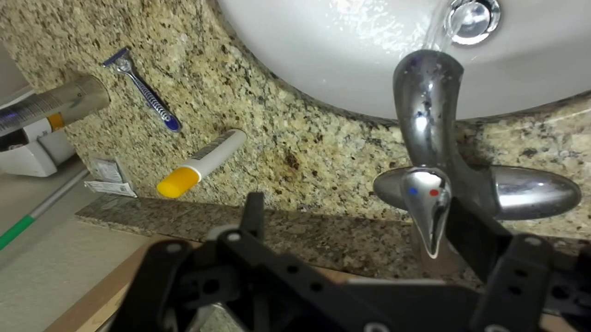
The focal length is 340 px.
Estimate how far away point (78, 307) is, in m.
0.408
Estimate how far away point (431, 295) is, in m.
0.092
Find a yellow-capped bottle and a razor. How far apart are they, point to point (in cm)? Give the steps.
Yellow-capped bottle: pixel (202, 160), depth ≈ 35.6 cm
Razor: pixel (146, 89), depth ≈ 45.2 cm
Difference in the image plane ≈ 14.0 cm
Depth difference = 45.2 − 35.6 = 9.6 cm
Total distance = √(difference in the image plane² + depth difference²) = √(14.0² + 9.6²) = 17.0 cm
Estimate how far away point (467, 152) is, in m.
0.276
